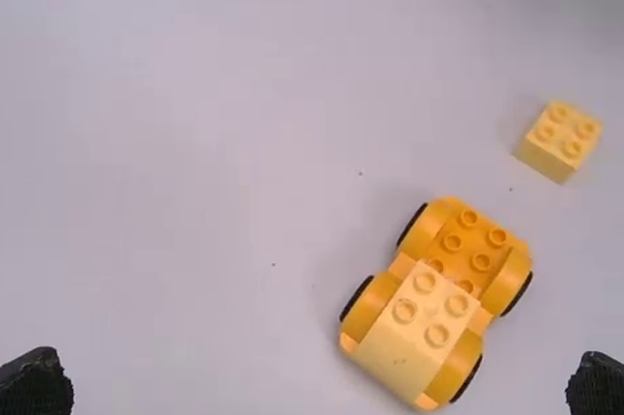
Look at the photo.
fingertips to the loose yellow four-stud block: 0.234 m
